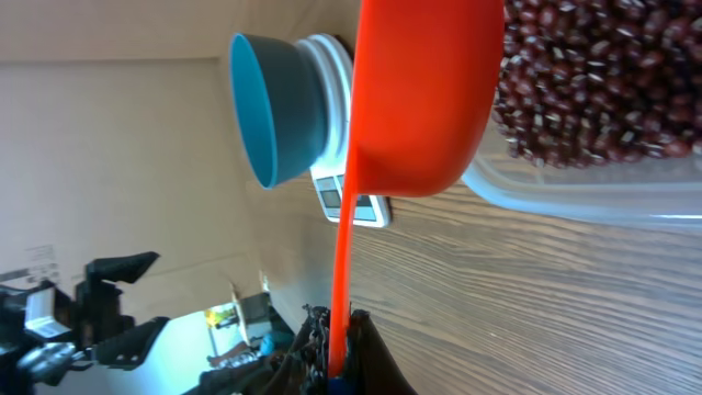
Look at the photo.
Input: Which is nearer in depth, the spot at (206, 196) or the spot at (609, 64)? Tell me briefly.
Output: The spot at (609, 64) is closer.
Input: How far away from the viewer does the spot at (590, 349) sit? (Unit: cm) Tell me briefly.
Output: It's 20.6 cm away.
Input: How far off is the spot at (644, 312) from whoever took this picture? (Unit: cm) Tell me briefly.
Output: It's roughly 17.7 cm from the lens.
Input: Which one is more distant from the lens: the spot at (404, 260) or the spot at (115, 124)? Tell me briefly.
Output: I'd go with the spot at (115, 124).
